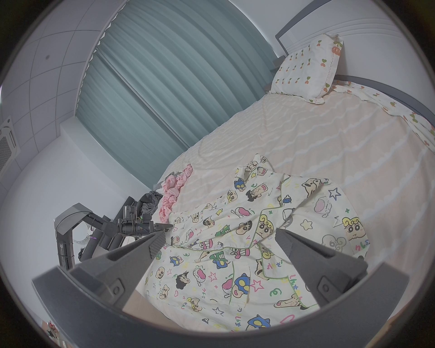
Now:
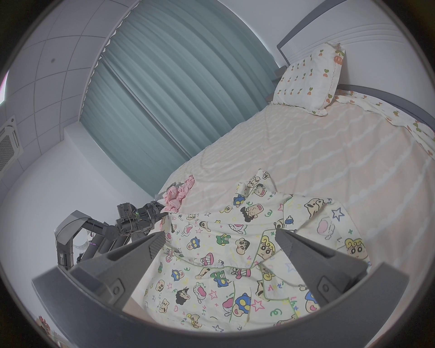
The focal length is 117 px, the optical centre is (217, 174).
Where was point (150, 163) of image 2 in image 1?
[147, 155]
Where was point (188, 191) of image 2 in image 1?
[186, 179]
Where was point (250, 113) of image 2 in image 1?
[248, 103]
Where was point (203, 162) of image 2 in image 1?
[201, 151]
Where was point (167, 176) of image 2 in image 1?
[166, 166]
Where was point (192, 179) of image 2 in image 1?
[190, 168]
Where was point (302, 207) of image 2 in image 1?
[299, 186]
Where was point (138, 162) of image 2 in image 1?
[136, 154]
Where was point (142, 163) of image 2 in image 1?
[139, 154]
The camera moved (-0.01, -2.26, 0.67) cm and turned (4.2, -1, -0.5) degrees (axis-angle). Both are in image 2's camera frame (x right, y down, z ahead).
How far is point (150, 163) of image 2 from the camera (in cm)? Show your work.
In image 1: (147, 155)
Lens distortion: too large to triangulate
Depth by eye ≈ 196.8 cm
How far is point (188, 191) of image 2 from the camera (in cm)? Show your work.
In image 1: (186, 179)
Lens distortion: small
Without the rotation = (186, 179) rotated by (-4.2, 1, 0.5) degrees = (188, 187)
Shift in y = 187 - 191 = -4 px, too small to triangulate
Depth by eye ≈ 75.2 cm
